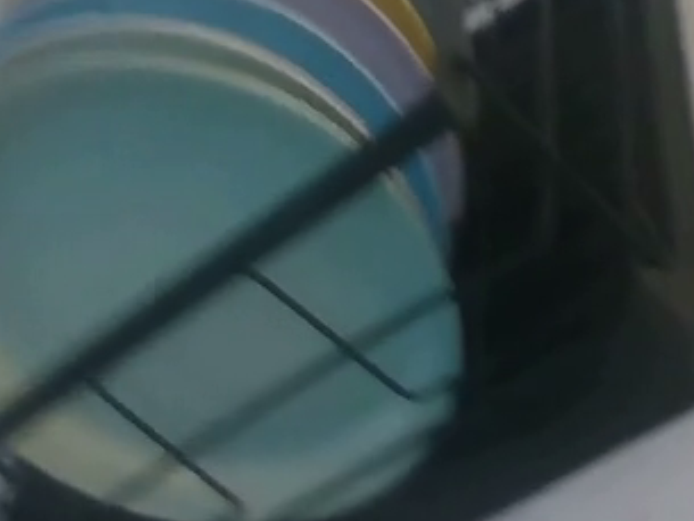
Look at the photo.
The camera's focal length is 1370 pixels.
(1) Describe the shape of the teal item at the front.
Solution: It is round, like a disc.
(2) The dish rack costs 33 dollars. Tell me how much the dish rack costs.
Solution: 33 dollars
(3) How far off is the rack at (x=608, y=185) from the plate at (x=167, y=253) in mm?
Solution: 148
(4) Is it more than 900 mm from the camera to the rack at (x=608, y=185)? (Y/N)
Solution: N
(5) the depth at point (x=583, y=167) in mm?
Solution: 473
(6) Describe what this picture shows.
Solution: A blurry close-up shows round, plate-like items in teal, blue, purple and yellow standing behind the dark bars of a wire rack.
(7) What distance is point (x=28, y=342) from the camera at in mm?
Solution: 496
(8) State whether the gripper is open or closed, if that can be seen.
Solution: The gripper can't be made out clearly in this photo, so its state can't be told.
